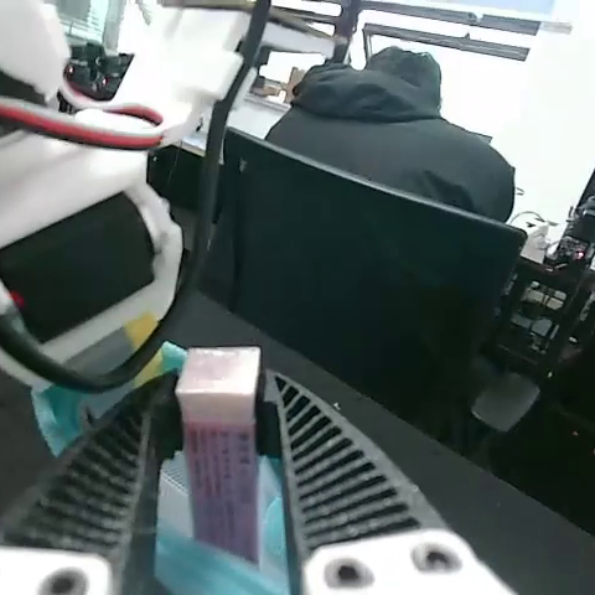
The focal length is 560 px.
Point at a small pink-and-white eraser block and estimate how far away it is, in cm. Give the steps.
Pixel: (220, 466)
Edge pixels: (184, 453), (257, 454)
Size in the image = sqrt((257 - 184)^2 + (454 - 453)^2) = 73 px
Physical size: about 1.6 cm
Distance from the camera = focal length * physical size / size in the image = 560 * 1.6 / 73 = 12.3 cm
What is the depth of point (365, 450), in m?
0.098
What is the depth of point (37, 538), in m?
0.079
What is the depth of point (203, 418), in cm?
12.2
